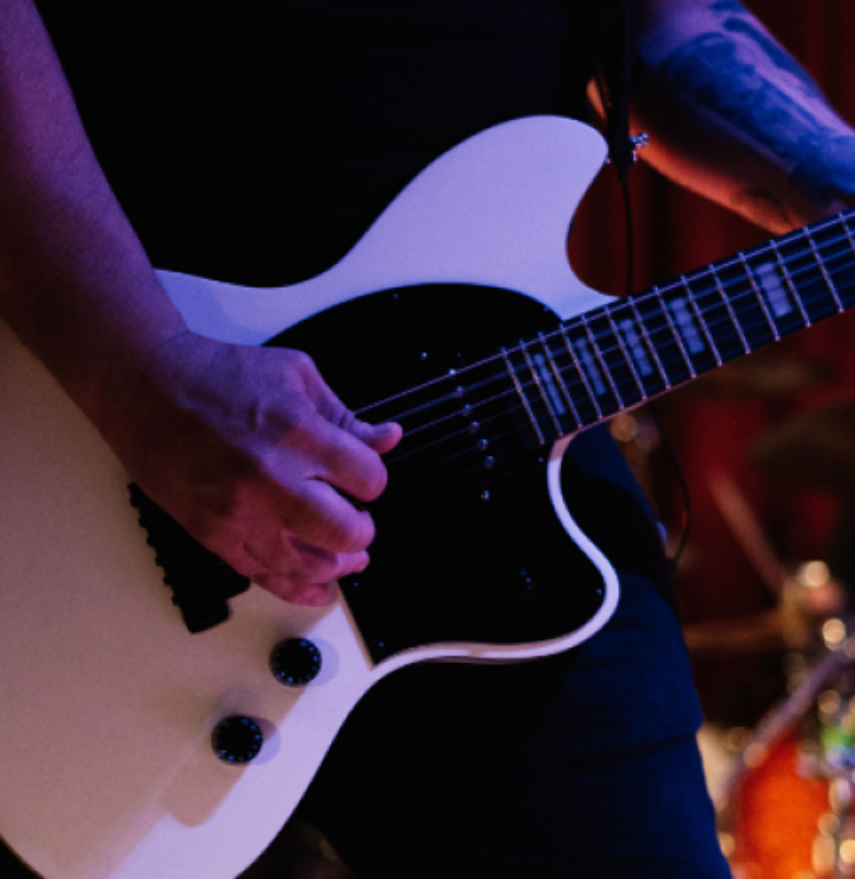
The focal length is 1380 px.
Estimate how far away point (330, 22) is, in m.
0.755
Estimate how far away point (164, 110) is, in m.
0.745
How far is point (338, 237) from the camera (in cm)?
76.3
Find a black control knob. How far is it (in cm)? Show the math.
Position in the image: (296, 661)
Opposite edges: (271, 668), (320, 655)
Size in the image = sqrt((320 - 271)^2 + (668 - 655)^2) = 51 px
Actual size: about 2.6 cm
Depth = focal length * actual size / size in the image = 1380 * 2.6 / 51 = 70.4 cm
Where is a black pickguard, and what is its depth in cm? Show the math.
Position in the image: (467, 514)
Opposite edges: (396, 291), (497, 643)
Size in the image = sqrt((497 - 396)^2 + (643 - 291)^2) = 366 px
Actual size: about 19.4 cm
Depth = focal length * actual size / size in the image = 1380 * 19.4 / 366 = 73.1 cm
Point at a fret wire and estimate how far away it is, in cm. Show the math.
Position in the image: (541, 389)
Opposite edges: (521, 340), (561, 435)
Size in the image = sqrt((561 - 521)^2 + (435 - 340)^2) = 103 px
Actual size: about 5.6 cm
Depth = focal length * actual size / size in the image = 1380 * 5.6 / 103 = 75.0 cm
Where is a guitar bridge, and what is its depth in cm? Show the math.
Position in the image: (188, 567)
Opposite edges: (130, 484), (225, 619)
Size in the image = sqrt((225 - 130)^2 + (619 - 484)^2) = 165 px
Actual size: about 8.2 cm
Depth = focal length * actual size / size in the image = 1380 * 8.2 / 165 = 68.6 cm
